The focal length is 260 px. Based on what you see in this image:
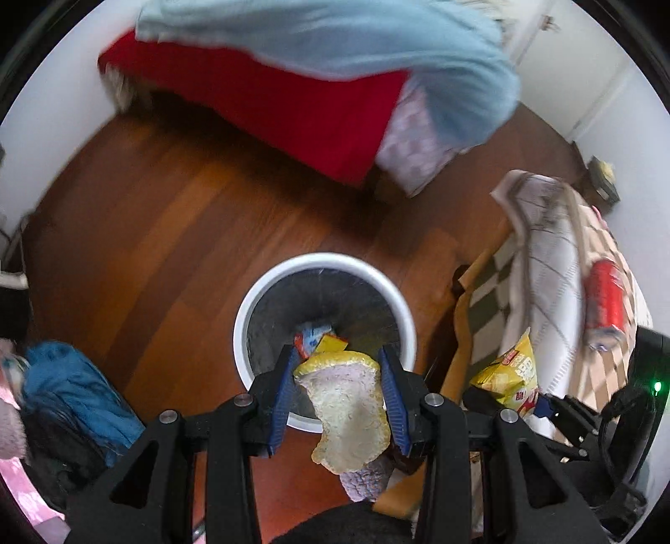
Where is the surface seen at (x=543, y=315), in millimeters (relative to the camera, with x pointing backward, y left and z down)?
(-256, -267, 39)

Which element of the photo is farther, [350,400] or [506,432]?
[350,400]

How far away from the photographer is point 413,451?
2.48 inches

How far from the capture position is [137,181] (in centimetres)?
68.5

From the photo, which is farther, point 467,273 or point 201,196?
point 201,196

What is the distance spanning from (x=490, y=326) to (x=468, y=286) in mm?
248

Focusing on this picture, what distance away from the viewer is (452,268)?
2.353 ft

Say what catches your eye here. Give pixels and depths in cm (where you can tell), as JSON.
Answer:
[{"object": "light blue blanket", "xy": [335, 37]}, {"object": "red sheet", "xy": [292, 100], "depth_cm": 48.1}, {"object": "white round trash bin", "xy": [324, 261], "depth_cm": 37.6}, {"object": "yellow fruit peel", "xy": [349, 411], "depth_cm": 11.9}]

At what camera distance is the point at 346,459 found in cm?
11.8

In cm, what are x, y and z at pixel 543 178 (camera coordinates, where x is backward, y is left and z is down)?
(-37.3, -42.5, -22.2)

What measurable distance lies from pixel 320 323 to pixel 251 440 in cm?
50.4

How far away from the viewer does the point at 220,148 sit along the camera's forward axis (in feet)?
2.499

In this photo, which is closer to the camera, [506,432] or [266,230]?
[506,432]

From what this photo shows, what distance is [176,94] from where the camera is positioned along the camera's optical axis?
2.830ft

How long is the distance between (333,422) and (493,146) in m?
1.418

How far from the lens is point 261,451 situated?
0.207 ft

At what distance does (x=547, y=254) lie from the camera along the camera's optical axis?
0.996ft

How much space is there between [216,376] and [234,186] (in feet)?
1.833
